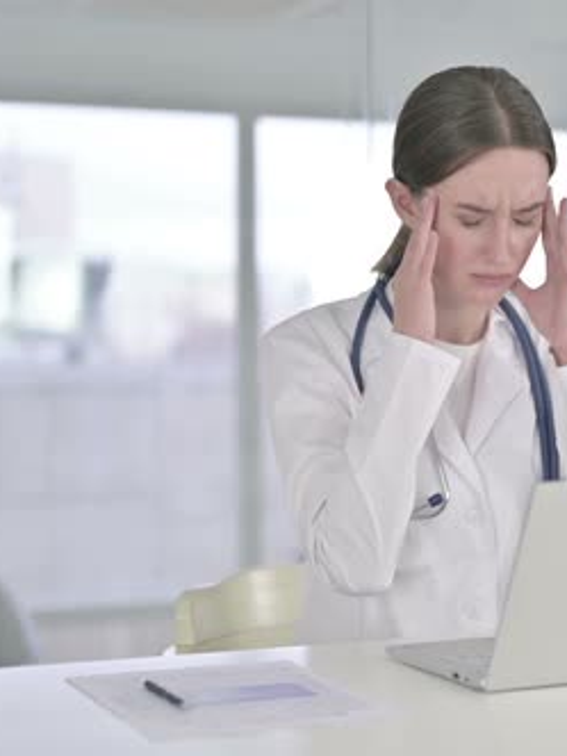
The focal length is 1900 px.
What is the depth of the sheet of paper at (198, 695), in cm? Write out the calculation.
Endpoints: (66, 680), (365, 709)
Physical span ≈ 31.1 cm
Span in pixels = √((365 - 66)² + (709 - 680)²) = 300 px
Distance from the camera = focal length · physical span / span in pixels = 1900 · 31.1 / 300 = 197.0 cm
